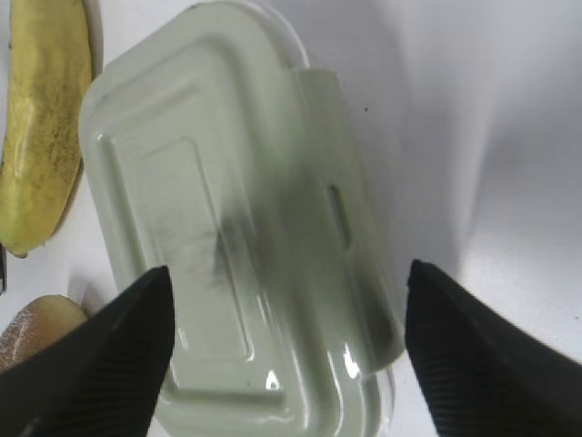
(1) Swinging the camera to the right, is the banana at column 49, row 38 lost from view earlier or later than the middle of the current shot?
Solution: Earlier
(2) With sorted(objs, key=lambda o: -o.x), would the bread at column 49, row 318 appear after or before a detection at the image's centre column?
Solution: After
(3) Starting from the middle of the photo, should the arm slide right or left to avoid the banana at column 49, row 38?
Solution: Right
